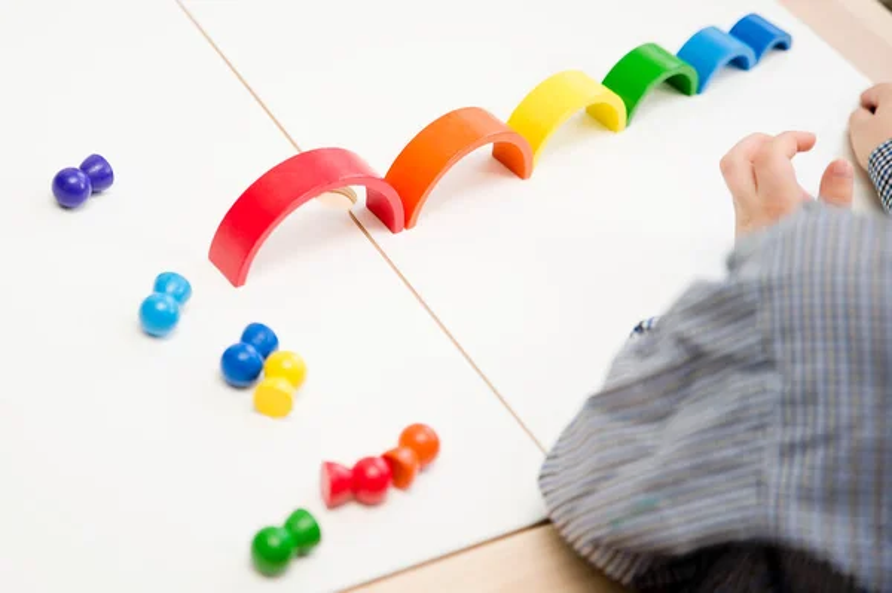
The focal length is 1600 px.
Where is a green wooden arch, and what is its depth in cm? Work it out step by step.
Pixel: (648, 75)
Edges: (604, 82), (693, 69)
Apparent size = sqrt((693 - 604)**2 + (82 - 69)**2) = 90 px
Real size ~ 6.3 cm
Distance = focal length * real size / apparent size = 1600 * 6.3 / 90 = 112.0 cm
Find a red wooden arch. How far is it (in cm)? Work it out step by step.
Pixel: (292, 196)
Edges: (211, 241), (372, 170)
Apparent size = sqrt((372 - 211)**2 + (241 - 170)**2) = 176 px
Real size ~ 10.3 cm
Distance = focal length * real size / apparent size = 1600 * 10.3 / 176 = 93.6 cm
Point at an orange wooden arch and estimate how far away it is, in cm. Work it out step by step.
Pixel: (452, 150)
Edges: (387, 182), (512, 130)
Apparent size = sqrt((512 - 387)**2 + (182 - 130)**2) = 135 px
Real size ~ 8.5 cm
Distance = focal length * real size / apparent size = 1600 * 8.5 / 135 = 100.7 cm
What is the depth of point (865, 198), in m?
1.103
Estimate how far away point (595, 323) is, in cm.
96.8
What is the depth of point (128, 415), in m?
0.863
